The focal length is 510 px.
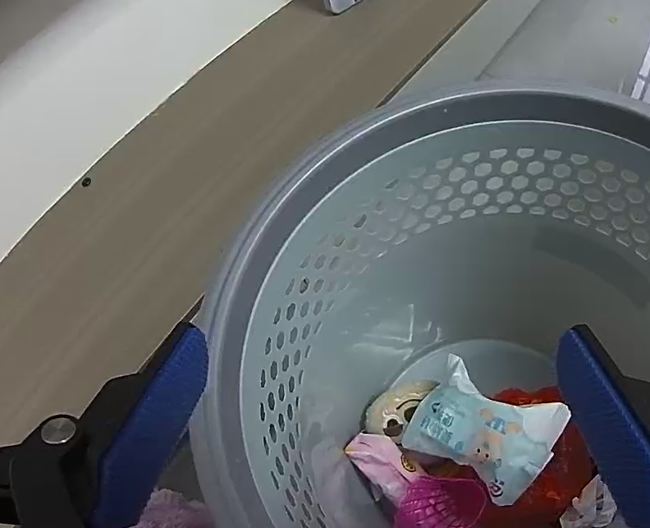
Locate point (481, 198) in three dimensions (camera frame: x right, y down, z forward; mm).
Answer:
(86, -35, 266)

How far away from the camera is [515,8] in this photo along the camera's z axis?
3.105 ft

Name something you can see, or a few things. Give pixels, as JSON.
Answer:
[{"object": "pink mesh cup", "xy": [434, 513]}]

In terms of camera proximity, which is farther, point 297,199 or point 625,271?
point 625,271

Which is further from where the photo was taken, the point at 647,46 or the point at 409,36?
the point at 647,46

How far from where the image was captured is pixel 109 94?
0.67 metres

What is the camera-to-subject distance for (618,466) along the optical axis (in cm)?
7.2

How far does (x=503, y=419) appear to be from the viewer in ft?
0.89

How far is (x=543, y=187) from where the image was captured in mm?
254

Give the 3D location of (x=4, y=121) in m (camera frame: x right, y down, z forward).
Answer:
(-0.436, -0.170, 0.555)

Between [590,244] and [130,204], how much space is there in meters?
0.58

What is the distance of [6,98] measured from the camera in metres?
0.54

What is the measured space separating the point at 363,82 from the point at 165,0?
0.33 m

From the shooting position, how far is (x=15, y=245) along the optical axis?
653mm

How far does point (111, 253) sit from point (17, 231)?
186 millimetres

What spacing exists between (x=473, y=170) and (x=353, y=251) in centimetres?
7.5

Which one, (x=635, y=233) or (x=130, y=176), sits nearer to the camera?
(x=635, y=233)

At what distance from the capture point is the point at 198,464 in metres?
0.16
